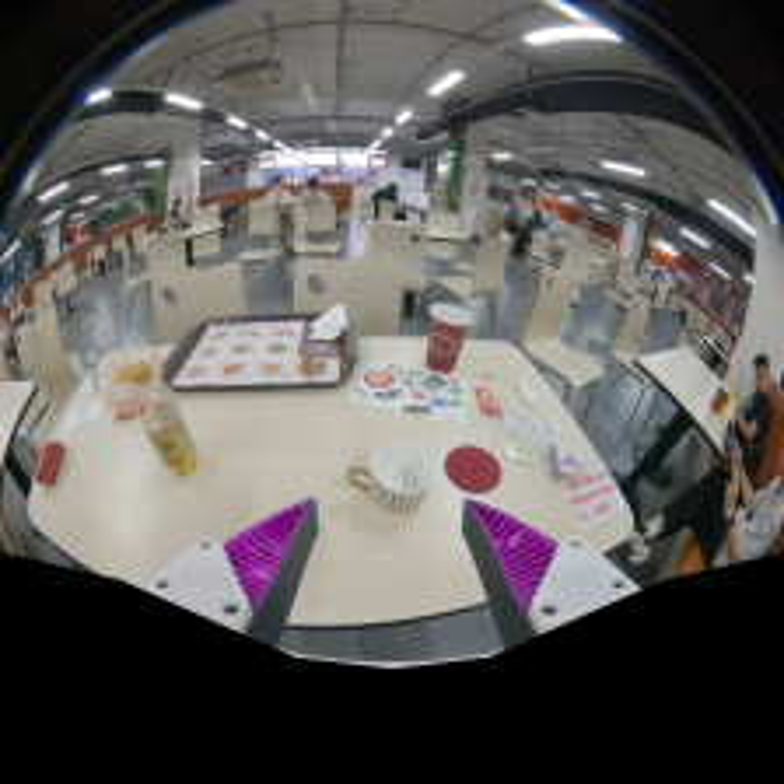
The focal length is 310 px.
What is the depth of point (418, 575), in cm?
30.7
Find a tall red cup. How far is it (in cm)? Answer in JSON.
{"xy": [446, 337], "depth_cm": 57.9}
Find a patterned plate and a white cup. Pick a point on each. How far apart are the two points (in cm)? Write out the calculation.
Patterned plate: at (407, 393), depth ≈ 56.8 cm
White cup: at (400, 477), depth ≈ 40.9 cm
Gap in the image plane ≈ 11.5 cm
Depth gap = 56.8 - 40.9 = 15.9 cm
Distance = √(gap in the image plane² + depth gap²) = √(11.5² + 15.9²) = 19.6 cm
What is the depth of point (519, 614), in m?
0.06
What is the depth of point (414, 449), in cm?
39.1
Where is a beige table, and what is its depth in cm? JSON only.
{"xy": [211, 509], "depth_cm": 33.1}
